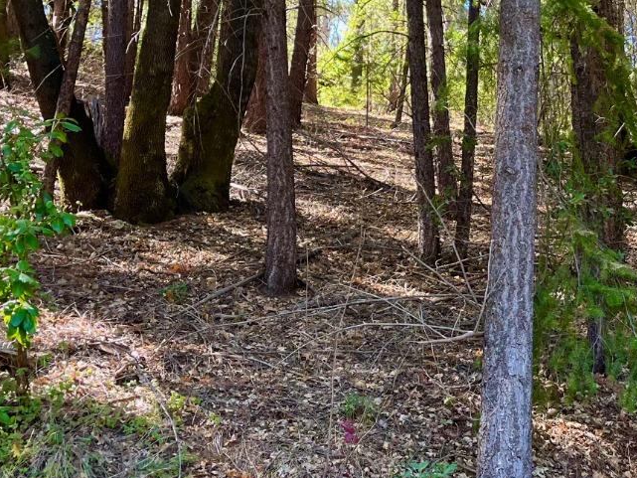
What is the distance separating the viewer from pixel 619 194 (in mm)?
5155

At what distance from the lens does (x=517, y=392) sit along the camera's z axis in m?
3.90

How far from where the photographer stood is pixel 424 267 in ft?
21.4

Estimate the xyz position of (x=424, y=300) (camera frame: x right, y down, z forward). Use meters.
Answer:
(0.84, 0.47, 6.25)

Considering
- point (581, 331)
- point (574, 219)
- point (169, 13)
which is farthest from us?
point (169, 13)

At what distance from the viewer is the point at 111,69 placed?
8166 mm

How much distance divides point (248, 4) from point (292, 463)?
483cm

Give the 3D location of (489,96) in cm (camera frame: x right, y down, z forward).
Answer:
(194, -161, 875)

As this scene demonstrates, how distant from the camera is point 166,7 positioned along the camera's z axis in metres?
7.74

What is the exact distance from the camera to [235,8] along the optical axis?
8.01 metres

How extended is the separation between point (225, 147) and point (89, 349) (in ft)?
10.7

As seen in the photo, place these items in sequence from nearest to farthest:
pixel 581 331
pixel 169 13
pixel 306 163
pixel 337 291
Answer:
pixel 581 331 < pixel 337 291 < pixel 169 13 < pixel 306 163

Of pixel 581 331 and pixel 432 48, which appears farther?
pixel 432 48

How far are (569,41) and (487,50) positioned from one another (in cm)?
89

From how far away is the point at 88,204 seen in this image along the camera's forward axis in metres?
8.23

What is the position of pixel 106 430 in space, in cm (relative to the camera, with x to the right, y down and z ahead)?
(-115, 105, 504)

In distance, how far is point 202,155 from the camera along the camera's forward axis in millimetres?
8517

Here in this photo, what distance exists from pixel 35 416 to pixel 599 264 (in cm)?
330

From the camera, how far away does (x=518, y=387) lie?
12.8ft

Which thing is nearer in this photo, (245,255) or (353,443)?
(353,443)

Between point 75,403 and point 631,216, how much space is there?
12.3ft

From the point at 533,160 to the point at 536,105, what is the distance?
0.27 metres

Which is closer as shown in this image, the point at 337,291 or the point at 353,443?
the point at 353,443
